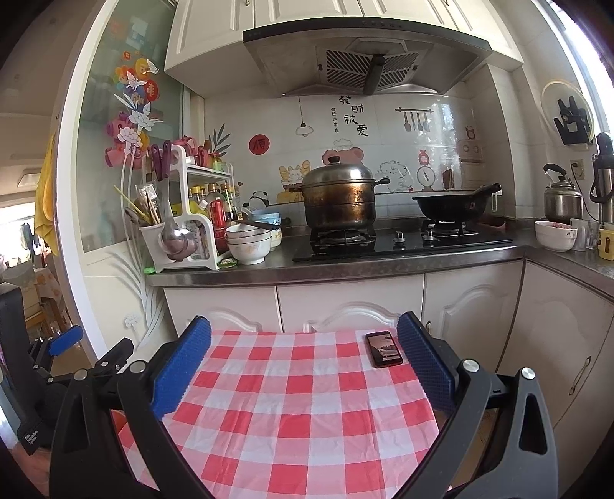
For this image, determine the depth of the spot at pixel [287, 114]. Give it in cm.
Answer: 100.8 cm
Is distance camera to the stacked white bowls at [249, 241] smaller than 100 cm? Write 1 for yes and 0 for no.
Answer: 1
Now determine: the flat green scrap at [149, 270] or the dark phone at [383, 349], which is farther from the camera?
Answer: the flat green scrap
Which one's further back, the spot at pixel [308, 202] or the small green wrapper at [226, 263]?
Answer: the spot at pixel [308, 202]
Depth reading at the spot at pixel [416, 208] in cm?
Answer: 103.9 cm
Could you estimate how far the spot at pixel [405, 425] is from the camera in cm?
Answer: 29.1 cm
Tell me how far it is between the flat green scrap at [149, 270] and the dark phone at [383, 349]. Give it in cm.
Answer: 73.3 cm
